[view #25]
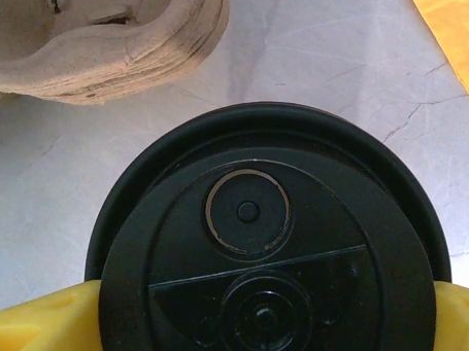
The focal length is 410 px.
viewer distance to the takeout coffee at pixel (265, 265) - 3 in
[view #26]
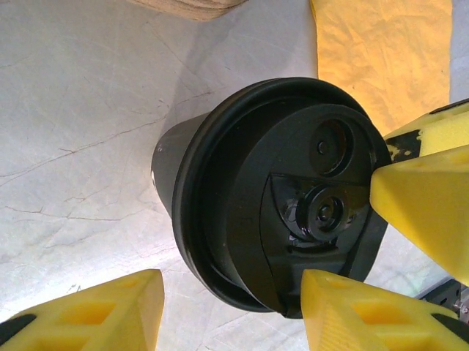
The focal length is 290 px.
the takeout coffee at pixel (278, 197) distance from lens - 4 in
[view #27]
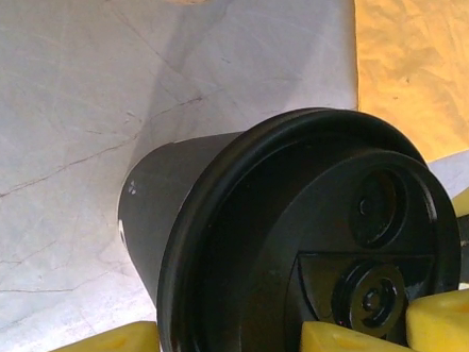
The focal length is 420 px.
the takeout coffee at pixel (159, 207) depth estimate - 5 in
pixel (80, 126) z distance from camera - 7 in
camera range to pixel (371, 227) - 4 in
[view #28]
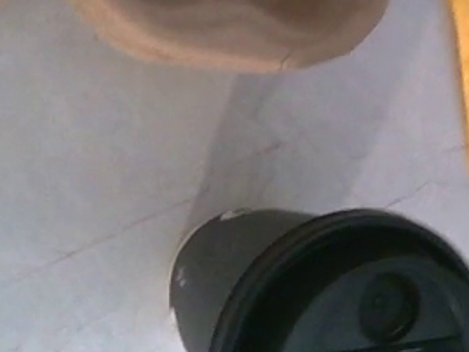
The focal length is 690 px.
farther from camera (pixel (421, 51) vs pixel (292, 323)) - pixel (421, 51)
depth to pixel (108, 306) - 11 in
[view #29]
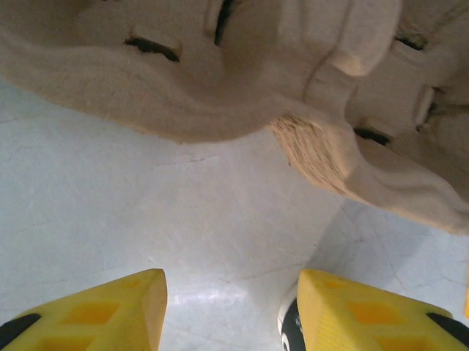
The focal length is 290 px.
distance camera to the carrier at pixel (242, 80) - 4 in
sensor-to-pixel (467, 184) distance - 5 in
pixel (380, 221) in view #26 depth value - 4 in
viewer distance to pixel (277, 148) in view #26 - 3 in
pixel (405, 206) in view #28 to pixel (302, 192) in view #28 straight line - 2 in
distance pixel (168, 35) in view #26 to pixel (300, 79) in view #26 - 5 in
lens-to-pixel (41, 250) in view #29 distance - 6 in
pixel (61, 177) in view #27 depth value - 7 in
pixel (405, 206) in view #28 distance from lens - 13 in
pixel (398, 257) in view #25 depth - 3 in
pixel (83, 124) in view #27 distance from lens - 7 in
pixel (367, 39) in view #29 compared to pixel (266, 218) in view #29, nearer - pixel (367, 39) in view #29
